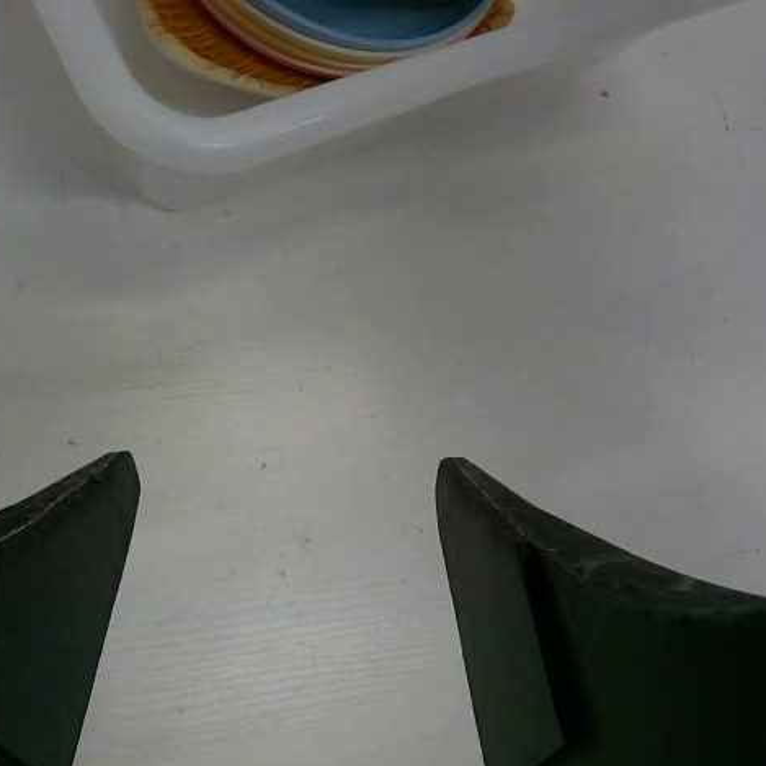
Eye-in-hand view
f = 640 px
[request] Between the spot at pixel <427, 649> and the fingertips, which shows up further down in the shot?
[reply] The spot at pixel <427, 649> is further down in the shot.
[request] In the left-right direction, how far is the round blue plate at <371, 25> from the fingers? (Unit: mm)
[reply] Best guess: 35 millimetres right.
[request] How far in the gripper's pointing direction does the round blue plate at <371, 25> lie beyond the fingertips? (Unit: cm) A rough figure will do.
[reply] Roughly 26 centimetres.
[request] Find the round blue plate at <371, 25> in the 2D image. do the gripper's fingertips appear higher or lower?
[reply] The gripper's fingertips are lower in the 2D image.
